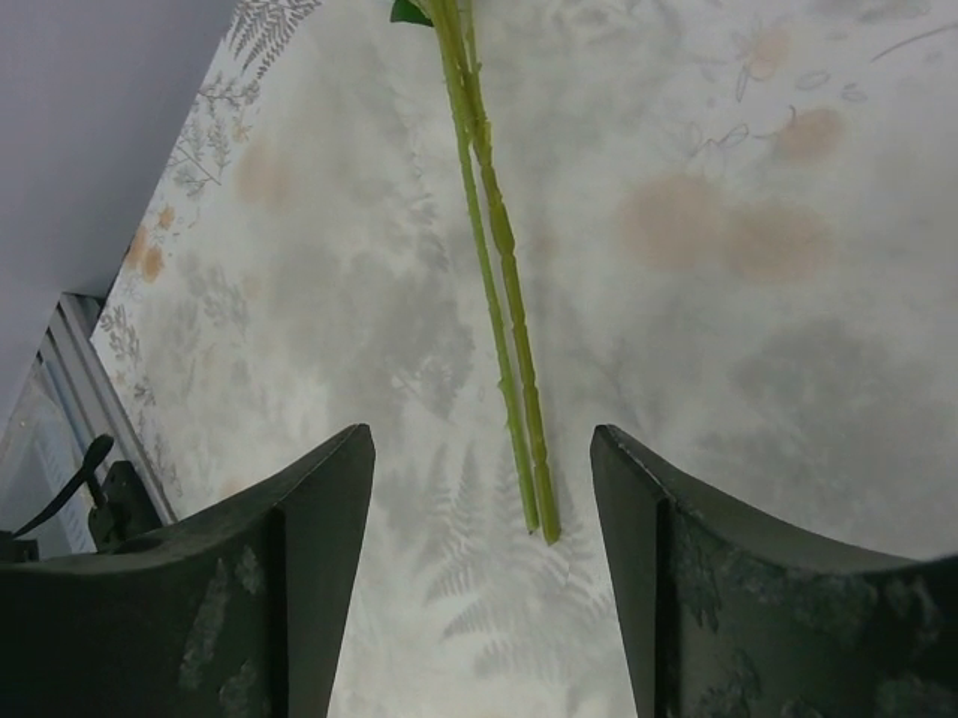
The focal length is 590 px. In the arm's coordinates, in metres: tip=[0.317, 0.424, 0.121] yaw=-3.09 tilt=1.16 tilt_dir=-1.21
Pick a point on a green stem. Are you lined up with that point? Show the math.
Green stem: pixel (473, 210)
Spot straight below the gripper: (625, 453)
Gap right in the picture ≈ -0.064 m
Gap up in the picture ≈ 0.115 m
Picture right, in the arm's axes = (cos(yaw), sin(yaw)) = (cos(-3.09), sin(-3.09)) = (-0.999, -0.052)
Picture up, in the arm's axes = (-sin(yaw), cos(yaw)) = (0.052, -0.999)
Move = gap right × picture right + gap up × picture up = -0.064 × (-0.999, -0.052) + 0.115 × (0.052, -0.999) = (0.070, -0.112) m
Target = tip + move = (0.317, 0.424) + (0.070, -0.112) = (0.387, 0.312) m
Length of the move = √(0.070² + (-0.112)²) = 0.132 m
Lined up (within 0.02 m)? 0.132 ≥ 0.02, so no
